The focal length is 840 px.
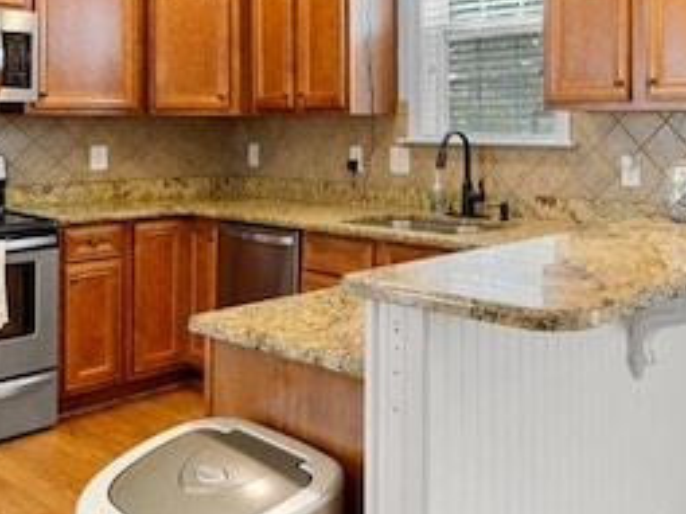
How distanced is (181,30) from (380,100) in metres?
1.14

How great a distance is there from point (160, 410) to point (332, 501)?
2.92 meters

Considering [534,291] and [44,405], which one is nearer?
[534,291]

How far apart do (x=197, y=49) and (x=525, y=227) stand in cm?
210

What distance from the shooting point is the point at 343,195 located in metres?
4.56

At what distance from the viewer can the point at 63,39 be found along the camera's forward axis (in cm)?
435

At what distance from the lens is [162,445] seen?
1.80 metres

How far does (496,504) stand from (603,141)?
214cm

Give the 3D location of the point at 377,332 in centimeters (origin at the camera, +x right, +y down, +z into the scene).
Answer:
(7, 12, 143)

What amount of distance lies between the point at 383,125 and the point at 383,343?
2999 mm

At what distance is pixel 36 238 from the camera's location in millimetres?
3993

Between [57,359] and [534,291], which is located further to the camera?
[57,359]

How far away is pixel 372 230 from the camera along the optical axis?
137 inches

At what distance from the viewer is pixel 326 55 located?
4.10 metres

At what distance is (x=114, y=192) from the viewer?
16.3ft

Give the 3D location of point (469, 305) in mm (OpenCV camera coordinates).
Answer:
(183, 69, 1208)

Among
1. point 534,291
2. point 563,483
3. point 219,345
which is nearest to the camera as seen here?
point 534,291

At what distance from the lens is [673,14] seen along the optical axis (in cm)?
261

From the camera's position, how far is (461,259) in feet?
5.14

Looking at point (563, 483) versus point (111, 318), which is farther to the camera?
point (111, 318)

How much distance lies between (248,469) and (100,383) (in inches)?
112

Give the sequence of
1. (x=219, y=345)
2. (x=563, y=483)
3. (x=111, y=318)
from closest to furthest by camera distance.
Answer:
(x=563, y=483), (x=219, y=345), (x=111, y=318)

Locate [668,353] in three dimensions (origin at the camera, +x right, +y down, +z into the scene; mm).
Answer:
(757, 233, 1886)
